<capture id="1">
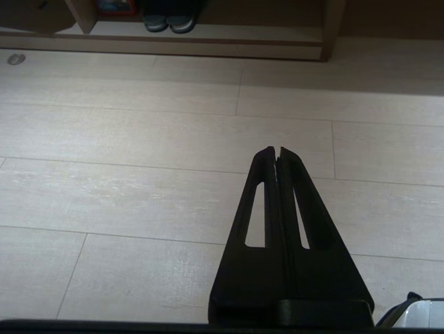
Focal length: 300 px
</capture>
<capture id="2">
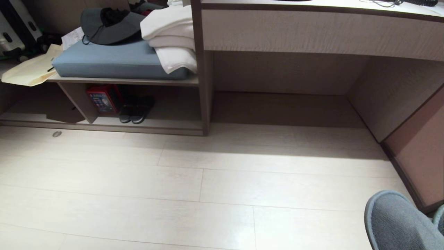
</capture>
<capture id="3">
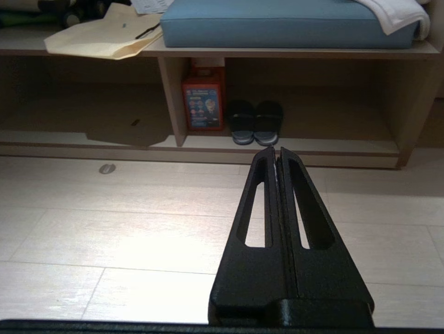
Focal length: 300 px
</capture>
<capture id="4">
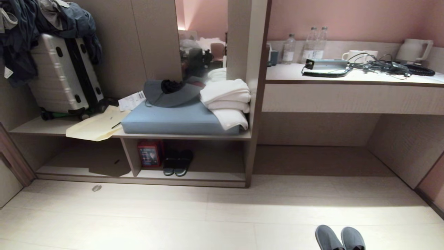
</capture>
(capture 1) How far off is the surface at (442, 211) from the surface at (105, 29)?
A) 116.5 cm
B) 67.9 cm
A) 116.5 cm
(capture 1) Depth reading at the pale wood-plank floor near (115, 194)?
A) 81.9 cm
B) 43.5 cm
A) 81.9 cm
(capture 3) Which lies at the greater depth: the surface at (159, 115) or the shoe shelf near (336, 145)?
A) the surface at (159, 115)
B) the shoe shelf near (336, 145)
A) the surface at (159, 115)
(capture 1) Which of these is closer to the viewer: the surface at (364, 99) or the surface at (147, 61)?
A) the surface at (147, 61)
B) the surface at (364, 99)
B) the surface at (364, 99)
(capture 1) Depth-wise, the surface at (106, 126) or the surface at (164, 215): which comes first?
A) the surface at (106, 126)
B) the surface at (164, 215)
B) the surface at (164, 215)
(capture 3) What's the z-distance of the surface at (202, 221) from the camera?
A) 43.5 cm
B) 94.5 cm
B) 94.5 cm
